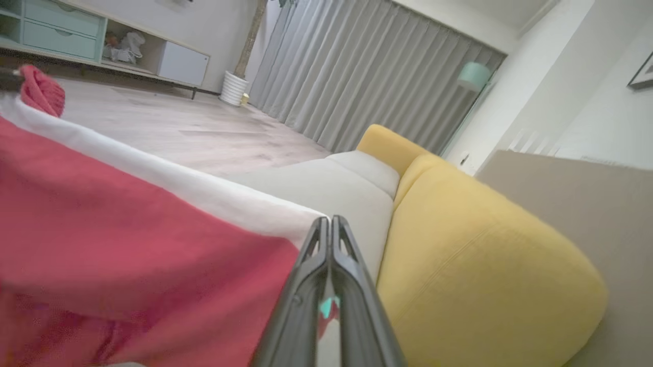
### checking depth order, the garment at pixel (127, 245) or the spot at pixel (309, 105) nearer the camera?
The garment at pixel (127, 245)

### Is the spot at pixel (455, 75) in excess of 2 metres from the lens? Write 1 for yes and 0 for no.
1

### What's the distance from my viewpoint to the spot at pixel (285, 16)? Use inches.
About 140.9 inches

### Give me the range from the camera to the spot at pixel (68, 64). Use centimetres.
About 186.3 centimetres

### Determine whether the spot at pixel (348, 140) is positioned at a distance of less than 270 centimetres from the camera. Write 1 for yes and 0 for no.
0

